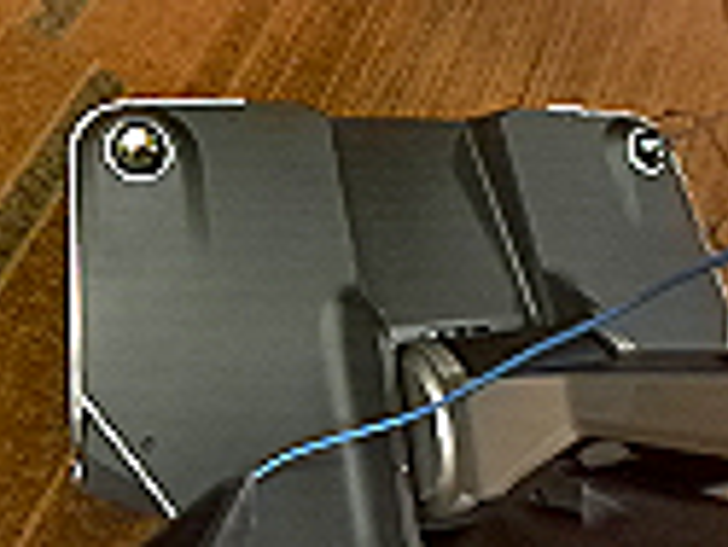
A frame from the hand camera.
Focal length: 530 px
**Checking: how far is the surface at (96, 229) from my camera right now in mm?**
404 mm

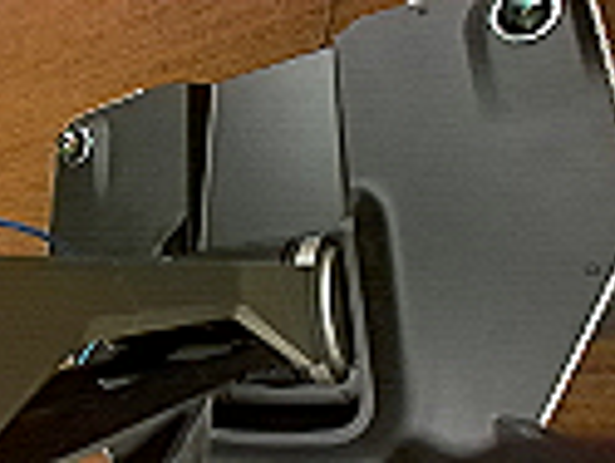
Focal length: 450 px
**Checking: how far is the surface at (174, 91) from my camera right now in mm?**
537 mm

